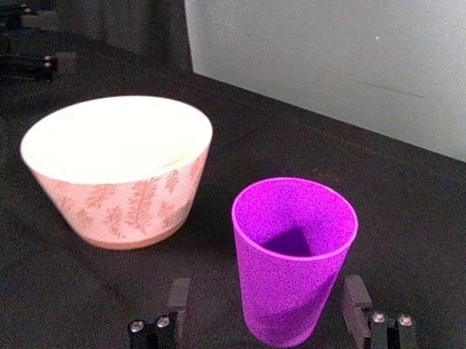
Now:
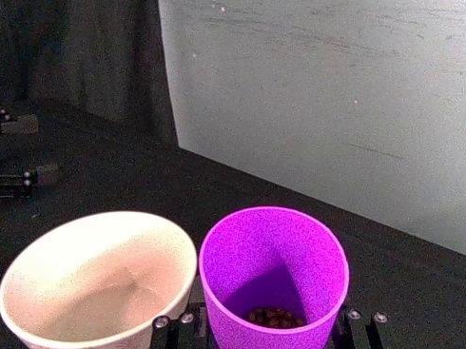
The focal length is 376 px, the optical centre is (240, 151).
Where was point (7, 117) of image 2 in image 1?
[27, 10]
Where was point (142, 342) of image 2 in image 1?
[156, 191]
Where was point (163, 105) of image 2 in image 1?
[181, 44]
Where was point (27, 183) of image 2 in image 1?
[47, 65]
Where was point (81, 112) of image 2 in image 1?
[100, 43]
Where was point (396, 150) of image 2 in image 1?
[416, 89]
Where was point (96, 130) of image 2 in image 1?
[115, 58]
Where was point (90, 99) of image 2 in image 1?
[109, 37]
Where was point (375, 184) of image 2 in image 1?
[392, 125]
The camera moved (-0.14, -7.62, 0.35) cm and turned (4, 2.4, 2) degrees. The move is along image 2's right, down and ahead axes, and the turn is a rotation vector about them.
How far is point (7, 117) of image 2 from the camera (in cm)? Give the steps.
Same point in image 1: (27, 10)
Lens distortion: small
Without the rotation = (27, 10) rotated by (-4, -2.4, -2) degrees = (6, 44)
Shift in y = 44 - 117 = -73 px
Pixels from centre = 44 - 151 = -107 px
Depth = (focal length * move down - pixels from centre * move ahead) / shift = (376 * (-7.62) - (-107) * 0.35) / (-73) = (-2865.12 - (-37.45)) / (-73) = -2827.67 / (-73) = 38.7 cm
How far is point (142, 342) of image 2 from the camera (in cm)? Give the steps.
Same point in image 1: (156, 191)
Lens distortion: small
Without the rotation = (156, 191) rotated by (-4, -2.4, -2) degrees = (140, 222)
Shift in y = 222 - 342 = -120 px
Pixels from centre = 222 - 151 = 71 px
Depth = (focal length * move down - pixels from centre * move ahead) / shift = (376 * (-7.62) - 71 * 0.35) / (-120) = (-2865.12 - 24.85) / (-120) = -2889.97 / (-120) = 24.1 cm
